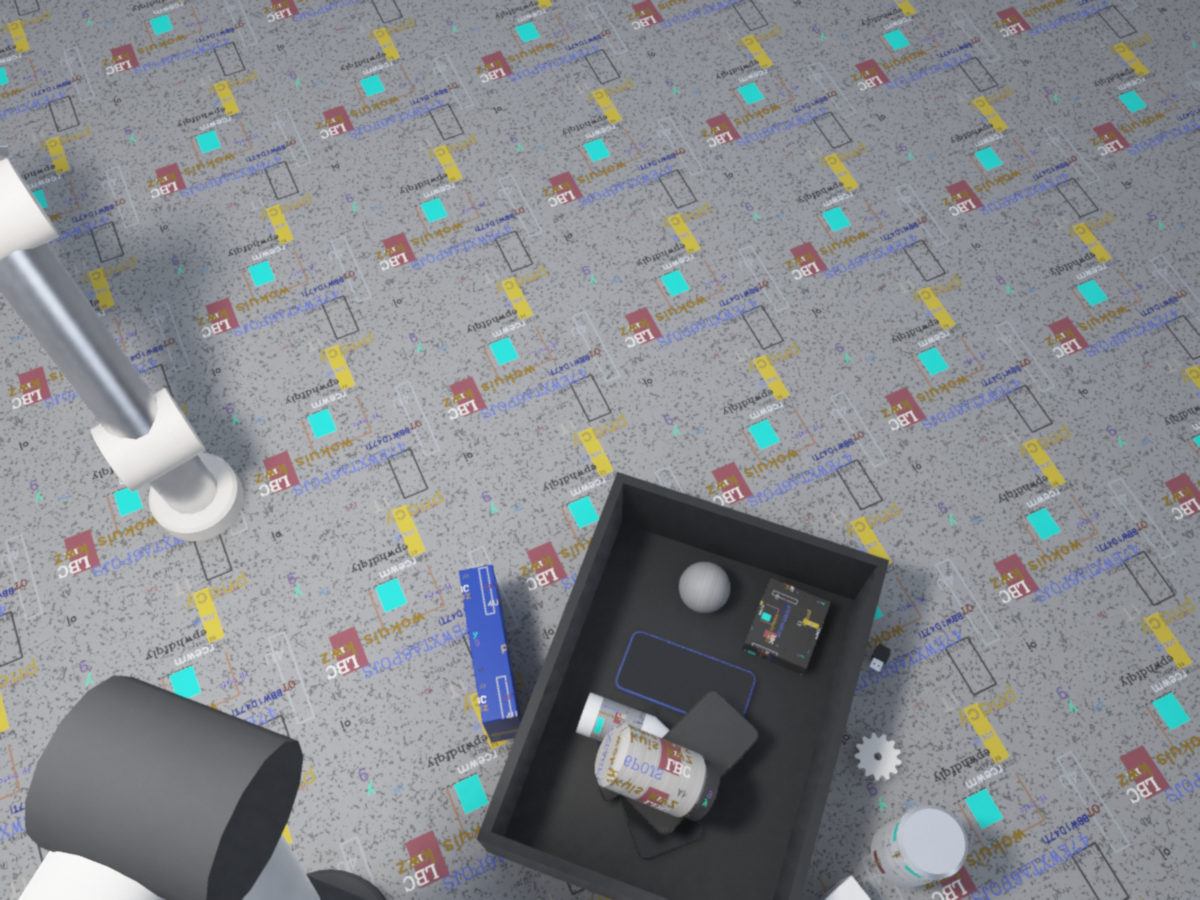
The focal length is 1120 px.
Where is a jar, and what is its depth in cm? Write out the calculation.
Location: (657, 772)
Edges: (599, 748), (715, 797)
Size in the image = √((715 - 599)² + (797 - 748)²) = 126 px
Physical size ≈ 12.0 cm
Distance = focal length · physical size / size in the image = 1120 · 12.0 / 126 = 106.7 cm
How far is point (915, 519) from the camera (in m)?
1.316
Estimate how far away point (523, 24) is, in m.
1.649
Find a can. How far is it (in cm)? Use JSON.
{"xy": [919, 847], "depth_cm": 104.5}
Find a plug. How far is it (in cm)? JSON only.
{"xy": [879, 657], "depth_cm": 123.7}
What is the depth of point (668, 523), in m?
1.262
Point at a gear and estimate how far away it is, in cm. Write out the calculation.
Location: (883, 754)
Edges: (860, 739), (893, 775)
Size in the image = √((893 - 860)² + (775 - 739)²) = 49 px
Physical size ≈ 4.9 cm
Distance = focal length · physical size / size in the image = 1120 · 4.9 / 49 = 112.0 cm
